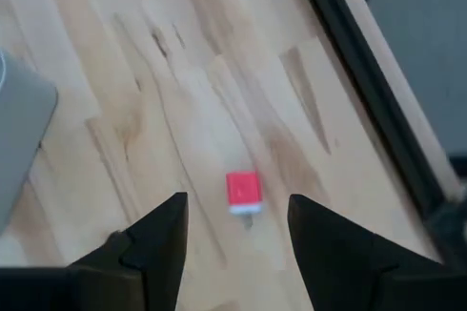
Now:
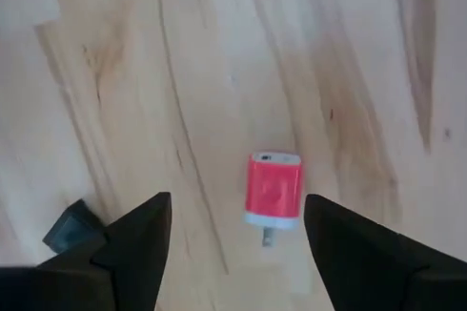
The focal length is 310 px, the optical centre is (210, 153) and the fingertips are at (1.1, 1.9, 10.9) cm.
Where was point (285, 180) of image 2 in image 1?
[249, 180]
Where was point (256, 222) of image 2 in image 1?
[237, 211]
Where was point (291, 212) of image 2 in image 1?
[257, 198]
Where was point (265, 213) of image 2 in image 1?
[241, 203]
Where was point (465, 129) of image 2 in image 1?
[345, 137]
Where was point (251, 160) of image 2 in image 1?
[227, 175]
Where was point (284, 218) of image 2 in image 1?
[254, 203]
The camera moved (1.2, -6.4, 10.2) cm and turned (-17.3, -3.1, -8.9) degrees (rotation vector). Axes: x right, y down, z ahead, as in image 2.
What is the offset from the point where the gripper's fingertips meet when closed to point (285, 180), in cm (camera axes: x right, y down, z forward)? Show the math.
Match in image 1: (249, 180)
Lens distortion: small
With the camera's turn undone = (249, 180) rotated by (17.3, 3.1, 8.9) degrees = (270, 93)
Shift in y = 93 - 180 = -87 px
Pixels from centre = 93 - 153 = -60 px
Depth = (focal length * move down - pixels from centre * move ahead) / shift = (310 * (-6.4) - (-60) * 10.2) / (-87) = (-1984 - (-612)) / (-87) = -1372 / (-87) = 15.8 cm
Right of the camera = (x - centre x) * depth / focal length = (285 - 210) * 15.8 / 310 = 3.8 cm
Down from the camera = (y - centre y) * depth / focal length = (180 - 153) * 15.8 / 310 = 1.4 cm
Offset = (right, down, depth) - fingertips = (3.8, 1.4, 15.8) - (1.1, 1.9, 10.9) = (2.7, -0.5, 4.9) cm
Between the fingers? no
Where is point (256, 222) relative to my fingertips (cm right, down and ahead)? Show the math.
Match in image 1: (237, 211)
Lens distortion: small
With the camera's turn undone = (237, 211) rotated by (17.3, 3.1, 8.9) degrees = (252, 122)
Shift in y = 122 - 222 = -100 px
Pixels from centre = 122 - 153 = -31 px
Depth = (focal length * move down - pixels from centre * move ahead) / shift = (310 * (-6.4) - (-31) * 10.2) / (-100) = (-1984 - (-316.2)) / (-100) = -1667.8 / (-100) = 16.7 cm
Right of the camera = (x - centre x) * depth / focal length = (256 - 210) * 16.7 / 310 = 2.5 cm
Down from the camera = (y - centre y) * depth / focal length = (222 - 153) * 16.7 / 310 = 3.7 cm
Offset = (right, down, depth) - fingertips = (2.5, 3.7, 16.7) - (1.1, 1.9, 10.9) = (1.4, 1.8, 5.8) cm
Between the fingers? no
